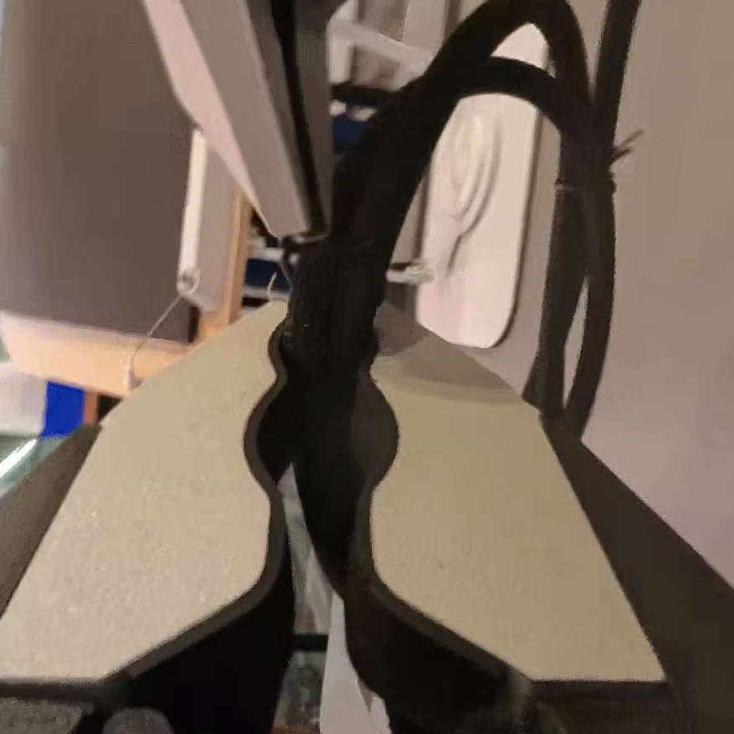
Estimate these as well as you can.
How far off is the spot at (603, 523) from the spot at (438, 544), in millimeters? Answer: That's roughly 20 millimeters.
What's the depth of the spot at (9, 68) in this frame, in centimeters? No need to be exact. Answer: About 50 centimeters.
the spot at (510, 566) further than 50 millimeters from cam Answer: Yes
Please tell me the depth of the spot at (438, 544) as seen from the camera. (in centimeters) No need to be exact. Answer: It's roughly 8 centimeters from the lens.
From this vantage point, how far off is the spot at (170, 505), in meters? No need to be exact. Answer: About 0.08 meters.
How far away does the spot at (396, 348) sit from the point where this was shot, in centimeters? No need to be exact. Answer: The spot at (396, 348) sits about 11 centimeters away.
